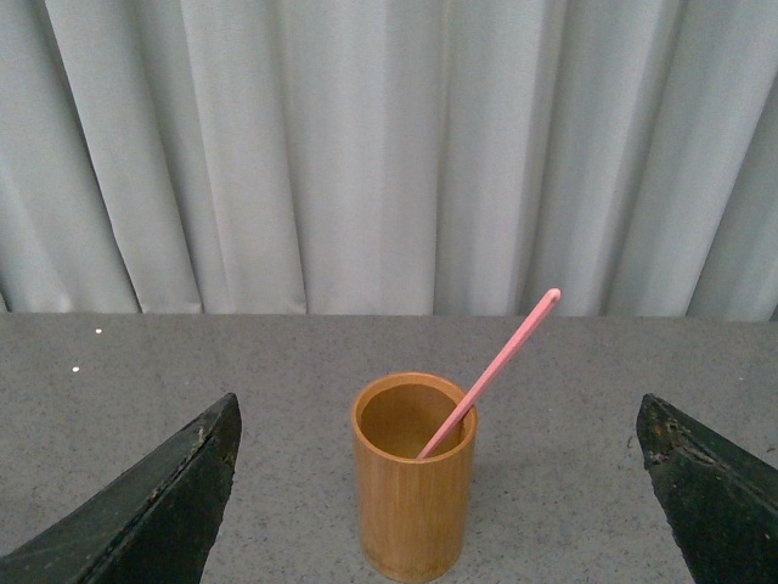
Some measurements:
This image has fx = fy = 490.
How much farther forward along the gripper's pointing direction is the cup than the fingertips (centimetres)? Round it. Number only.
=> 12
